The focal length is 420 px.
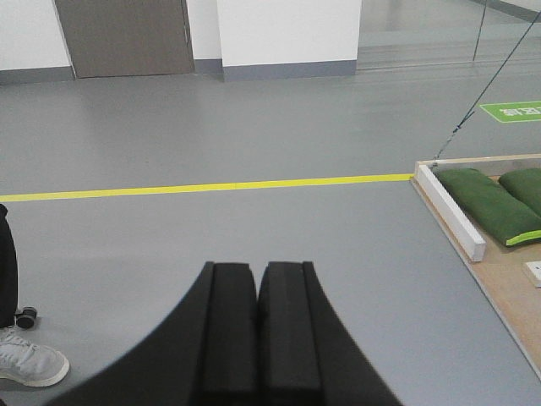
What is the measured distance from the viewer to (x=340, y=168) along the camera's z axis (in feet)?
6.277

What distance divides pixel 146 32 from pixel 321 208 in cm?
217.9

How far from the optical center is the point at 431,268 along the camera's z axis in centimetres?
134.2

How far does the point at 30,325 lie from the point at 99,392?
1364 millimetres

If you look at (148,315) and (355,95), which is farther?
(355,95)

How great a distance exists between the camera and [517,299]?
3.926ft

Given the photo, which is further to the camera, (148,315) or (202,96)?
(202,96)

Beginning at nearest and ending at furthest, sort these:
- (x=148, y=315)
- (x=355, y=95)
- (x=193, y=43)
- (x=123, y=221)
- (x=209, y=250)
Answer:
(x=148, y=315), (x=209, y=250), (x=123, y=221), (x=355, y=95), (x=193, y=43)

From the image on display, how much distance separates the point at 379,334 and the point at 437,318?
180mm

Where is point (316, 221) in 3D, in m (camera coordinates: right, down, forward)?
(0.216, 0.144, 1.584)

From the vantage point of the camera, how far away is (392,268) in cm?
134.9

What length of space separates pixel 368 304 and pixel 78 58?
114.81 inches

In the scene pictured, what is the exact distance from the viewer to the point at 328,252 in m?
1.435

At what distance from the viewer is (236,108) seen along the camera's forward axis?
2601 millimetres

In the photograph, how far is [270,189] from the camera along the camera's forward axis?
1.790 m

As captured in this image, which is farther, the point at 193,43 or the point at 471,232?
the point at 193,43

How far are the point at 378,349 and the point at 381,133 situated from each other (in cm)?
134.5

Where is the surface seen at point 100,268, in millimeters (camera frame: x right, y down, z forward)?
(-549, 293, 1434)

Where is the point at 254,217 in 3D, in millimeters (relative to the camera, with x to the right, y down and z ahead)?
(-24, 135, 1628)

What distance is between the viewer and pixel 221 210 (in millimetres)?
1681

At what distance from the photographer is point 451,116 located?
2333 millimetres

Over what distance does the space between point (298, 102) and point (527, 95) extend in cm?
138.7

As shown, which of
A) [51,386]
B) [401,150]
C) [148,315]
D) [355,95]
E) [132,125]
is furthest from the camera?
[355,95]
